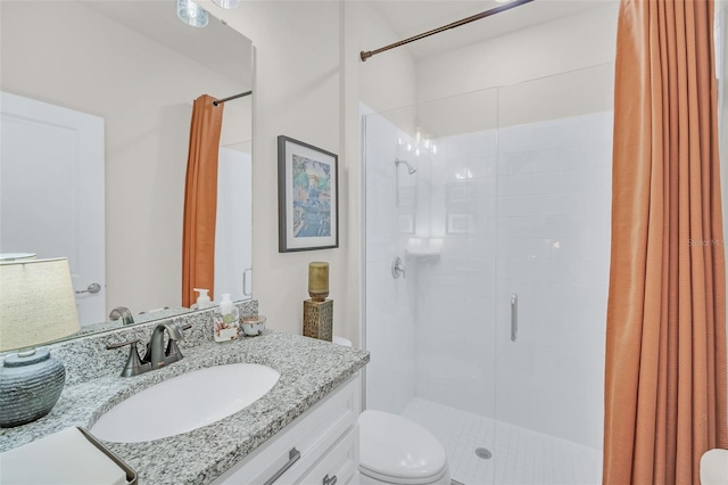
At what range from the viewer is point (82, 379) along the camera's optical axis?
78cm

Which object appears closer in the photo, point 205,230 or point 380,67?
point 205,230

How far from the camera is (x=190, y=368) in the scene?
899 millimetres

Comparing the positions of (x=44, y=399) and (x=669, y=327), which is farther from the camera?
(x=669, y=327)

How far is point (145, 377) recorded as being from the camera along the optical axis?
0.82 meters

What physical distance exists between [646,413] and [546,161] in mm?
1425

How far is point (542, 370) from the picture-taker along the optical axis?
6.61ft

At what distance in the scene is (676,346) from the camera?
1.07m

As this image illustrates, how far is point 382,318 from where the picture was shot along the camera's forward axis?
83.0 inches

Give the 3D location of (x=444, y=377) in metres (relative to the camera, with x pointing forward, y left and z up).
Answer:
(2.19, -0.54, -0.91)

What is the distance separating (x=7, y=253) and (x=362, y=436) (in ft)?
4.37

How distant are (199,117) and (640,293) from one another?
5.22 ft

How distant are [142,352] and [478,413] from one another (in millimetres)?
1926

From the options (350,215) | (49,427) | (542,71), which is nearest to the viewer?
(49,427)

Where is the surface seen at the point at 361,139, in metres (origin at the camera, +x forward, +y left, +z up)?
(1.94, 0.02, 0.62)

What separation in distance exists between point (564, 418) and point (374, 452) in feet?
4.43

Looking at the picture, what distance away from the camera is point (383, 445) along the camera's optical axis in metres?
1.35

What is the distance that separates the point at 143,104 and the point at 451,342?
2.05m

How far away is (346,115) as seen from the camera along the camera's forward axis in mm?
1751

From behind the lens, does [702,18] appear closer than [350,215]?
Yes

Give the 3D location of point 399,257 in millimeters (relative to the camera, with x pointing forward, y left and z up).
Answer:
(2221, -246, -106)

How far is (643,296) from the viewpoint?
109cm

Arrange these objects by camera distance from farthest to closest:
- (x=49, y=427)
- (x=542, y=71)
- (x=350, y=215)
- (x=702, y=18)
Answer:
1. (x=542, y=71)
2. (x=350, y=215)
3. (x=702, y=18)
4. (x=49, y=427)
